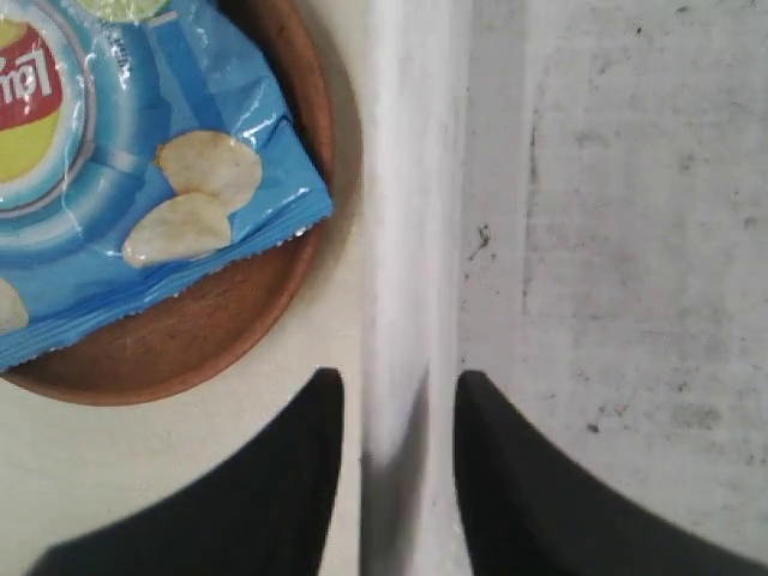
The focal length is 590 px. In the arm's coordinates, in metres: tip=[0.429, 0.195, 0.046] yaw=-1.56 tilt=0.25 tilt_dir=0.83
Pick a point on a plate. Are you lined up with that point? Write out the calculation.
Plate: pixel (228, 349)
Where the gripper would land: (419, 348)
Offset right in the image ≈ -0.052 m
Offset up in the image ≈ 0.001 m
Image right, in the arm's axes = (cos(yaw), sin(yaw)) = (cos(-1.56), sin(-1.56)) = (0.011, -1.000)
Image up, in the arm's axes = (-sin(yaw), cos(yaw)) = (1.000, 0.011)
Move = offset right × image right + offset up × image up = -0.052 × (0.011, -1.000) + 0.001 × (1.000, 0.011) = (0.000, 0.052) m
New position = tip + move = (0.429, 0.195) + (0.000, 0.052) = (0.429, 0.247) m
Length of the move = √(0.000² + 0.052²) = 0.052 m
Lined up (within 0.02 m)? 0.052 ≥ 0.02, so no
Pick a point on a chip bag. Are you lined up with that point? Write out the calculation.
Chip bag: pixel (121, 157)
Where the gripper would land: (419, 348)
Offset right in the image ≈ -0.068 m
Offset up in the image ≈ 0.053 m
Image right, in the arm's axes = (cos(yaw), sin(yaw)) = (cos(-1.56), sin(-1.56)) = (0.011, -1.000)
Image up, in the arm's axes = (-sin(yaw), cos(yaw)) = (1.000, 0.011)
Move = offset right × image right + offset up × image up = -0.068 × (0.011, -1.000) + 0.053 × (1.000, 0.011) = (0.052, 0.069) m
New position = tip + move = (0.429, 0.195) + (0.052, 0.069) = (0.481, 0.264) m
Length of the move = √(0.052² + 0.069²) = 0.086 m
Lined up (within 0.02 m)? 0.086 ≥ 0.02, so no
